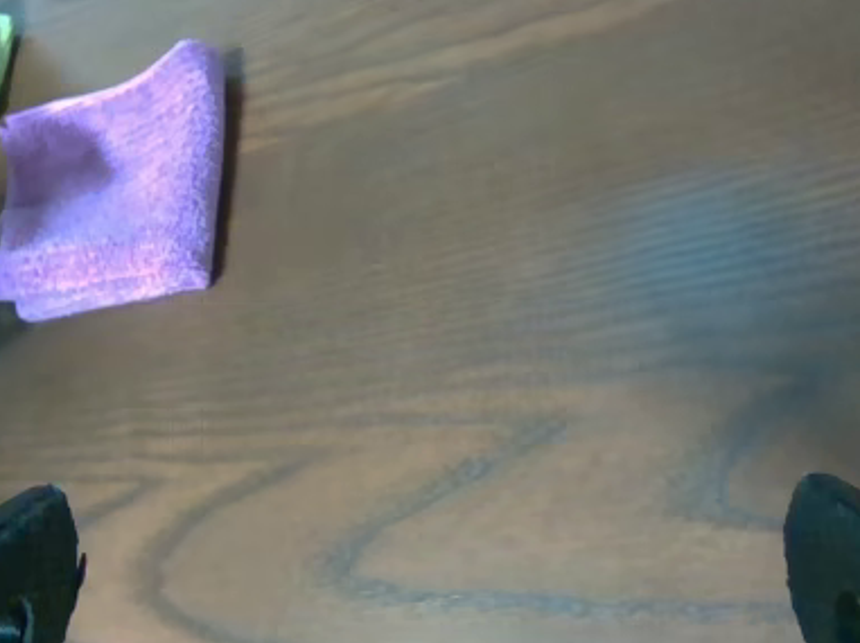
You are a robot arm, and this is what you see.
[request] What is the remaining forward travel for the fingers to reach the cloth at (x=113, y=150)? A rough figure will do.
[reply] The approach-axis offset between the TCP and the cloth at (x=113, y=150) is 14 in.
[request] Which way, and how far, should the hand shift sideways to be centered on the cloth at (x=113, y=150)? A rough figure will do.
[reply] To be in line with the cloth at (x=113, y=150), the fingertips should slide 7 in to the left.
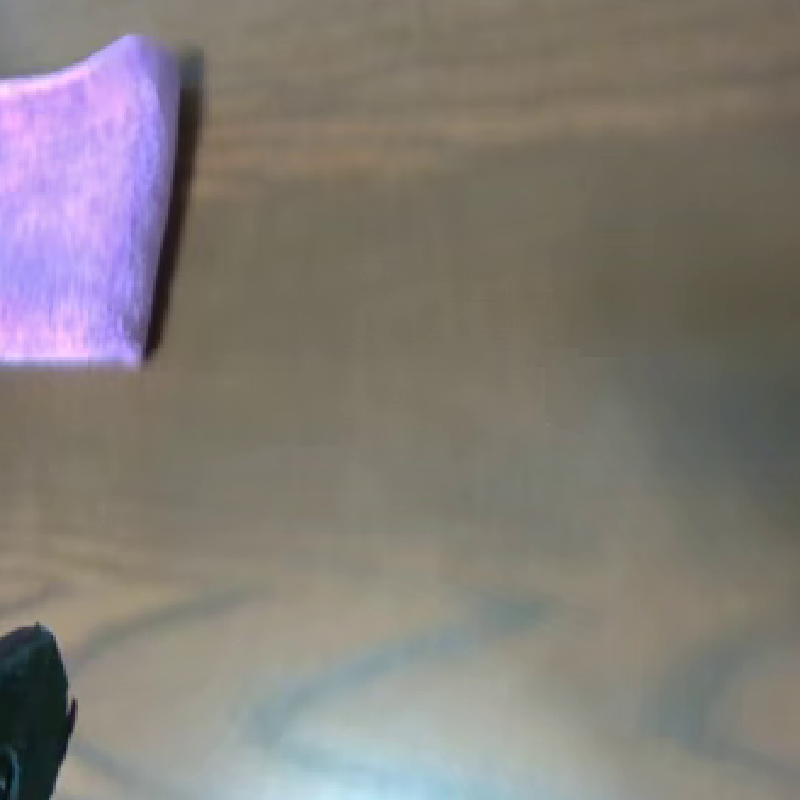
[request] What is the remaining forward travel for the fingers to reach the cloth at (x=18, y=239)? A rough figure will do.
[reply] The approach-axis offset between the TCP and the cloth at (x=18, y=239) is 11 in.
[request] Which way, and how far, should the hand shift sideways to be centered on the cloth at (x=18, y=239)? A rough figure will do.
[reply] To be in line with the cloth at (x=18, y=239), the fingertips should slide 8 in to the left.
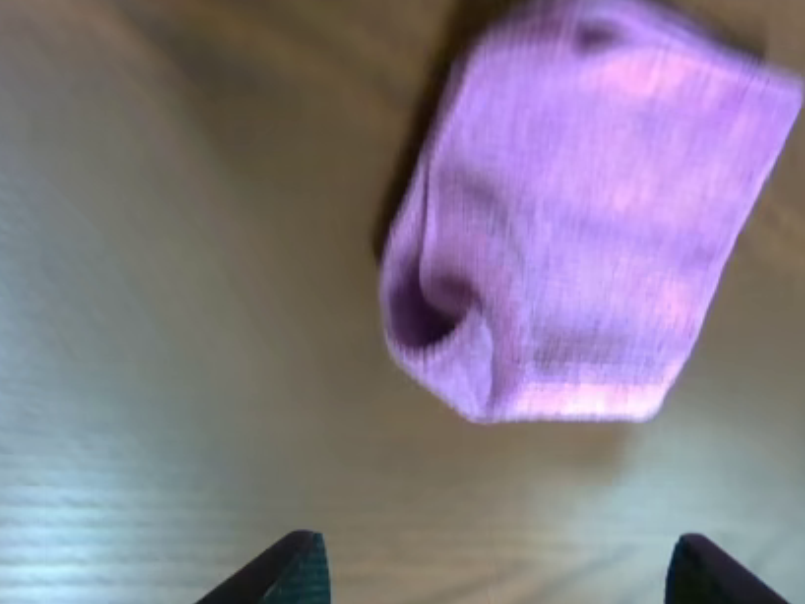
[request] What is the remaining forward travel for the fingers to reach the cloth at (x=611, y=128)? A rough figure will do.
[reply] The approach-axis offset between the TCP and the cloth at (x=611, y=128) is 6 in.
